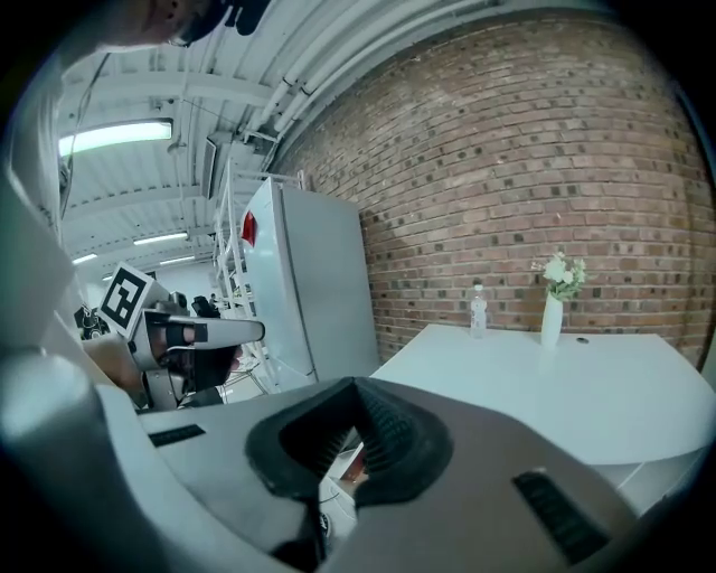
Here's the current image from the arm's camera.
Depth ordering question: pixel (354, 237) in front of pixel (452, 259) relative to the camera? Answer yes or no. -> no
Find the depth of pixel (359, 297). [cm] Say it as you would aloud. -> ninety-six centimetres
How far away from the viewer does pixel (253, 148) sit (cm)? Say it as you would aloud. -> one hundred twenty-eight centimetres
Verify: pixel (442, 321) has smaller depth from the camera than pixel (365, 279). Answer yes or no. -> yes
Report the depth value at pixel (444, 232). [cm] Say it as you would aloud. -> seventy-three centimetres
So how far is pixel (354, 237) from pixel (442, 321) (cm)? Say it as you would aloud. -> sixty-six centimetres
